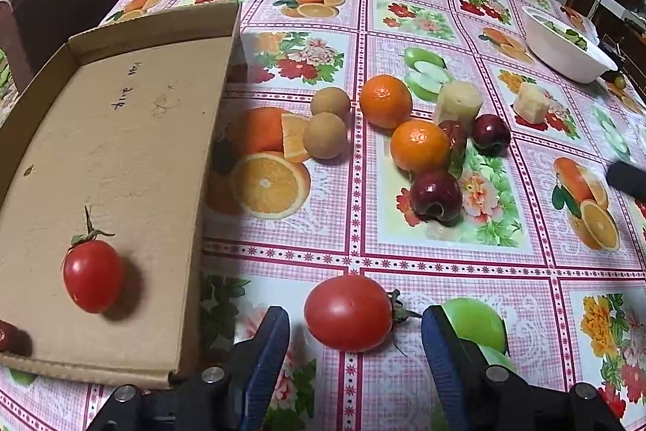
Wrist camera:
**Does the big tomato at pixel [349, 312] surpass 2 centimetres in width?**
Yes.

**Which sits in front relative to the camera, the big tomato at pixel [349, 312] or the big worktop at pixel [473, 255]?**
The big tomato.

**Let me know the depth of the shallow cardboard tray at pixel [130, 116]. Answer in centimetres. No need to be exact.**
18 centimetres.

